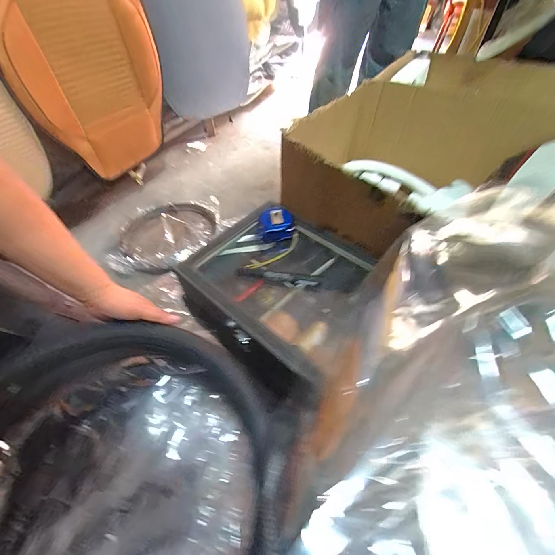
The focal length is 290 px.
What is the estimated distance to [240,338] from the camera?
0.439m

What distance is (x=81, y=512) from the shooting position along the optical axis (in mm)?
415

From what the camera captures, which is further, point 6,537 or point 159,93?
point 159,93

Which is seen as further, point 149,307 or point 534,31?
point 534,31

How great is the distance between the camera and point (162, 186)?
147.6 centimetres

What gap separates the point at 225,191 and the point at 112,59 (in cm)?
64.6

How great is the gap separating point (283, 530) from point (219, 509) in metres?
0.102

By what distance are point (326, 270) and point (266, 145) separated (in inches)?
54.30

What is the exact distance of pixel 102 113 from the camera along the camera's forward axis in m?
1.224

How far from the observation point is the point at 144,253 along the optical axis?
1.147 metres

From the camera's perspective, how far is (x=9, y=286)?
0.444 metres

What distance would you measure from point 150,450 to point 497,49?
1.329m

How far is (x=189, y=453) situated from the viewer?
48.6 centimetres

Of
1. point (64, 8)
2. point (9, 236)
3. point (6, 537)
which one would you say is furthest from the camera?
point (64, 8)

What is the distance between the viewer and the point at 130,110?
1226mm

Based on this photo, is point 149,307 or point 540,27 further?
point 540,27

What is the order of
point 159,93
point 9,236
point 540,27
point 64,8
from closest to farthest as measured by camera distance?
point 9,236 → point 540,27 → point 64,8 → point 159,93

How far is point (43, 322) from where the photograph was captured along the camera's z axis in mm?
459

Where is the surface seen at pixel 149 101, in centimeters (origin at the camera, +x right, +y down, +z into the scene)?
(-52.8, -72.6, 121.2)

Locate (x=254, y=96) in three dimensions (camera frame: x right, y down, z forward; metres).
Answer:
(-0.155, -1.228, 1.995)

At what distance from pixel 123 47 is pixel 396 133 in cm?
102.5

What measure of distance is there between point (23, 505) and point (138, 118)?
131.4 cm

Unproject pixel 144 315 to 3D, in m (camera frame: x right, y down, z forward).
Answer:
(-0.183, 0.053, 0.405)
